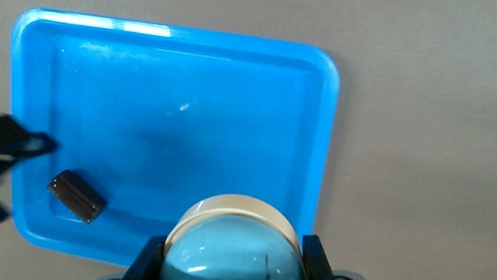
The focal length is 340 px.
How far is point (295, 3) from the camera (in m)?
0.328
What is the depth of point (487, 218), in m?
0.343
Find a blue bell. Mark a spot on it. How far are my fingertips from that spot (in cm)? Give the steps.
Where the fingertips would meet: pixel (233, 249), depth ≈ 16.4 cm
Blue bell: pixel (233, 265), depth ≈ 12.0 cm
Forward = object depth − fingertip depth = 12.0 − 16.4 = -4.4 cm
Right of the fingertips ≈ 0.3 cm
Down from the fingertips ≈ -1.0 cm
Total distance = √(forward² + right² + down²) = √((-4.4)² + 0.3² + (-1.0)²) = 4.5 cm
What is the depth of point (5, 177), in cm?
41.2
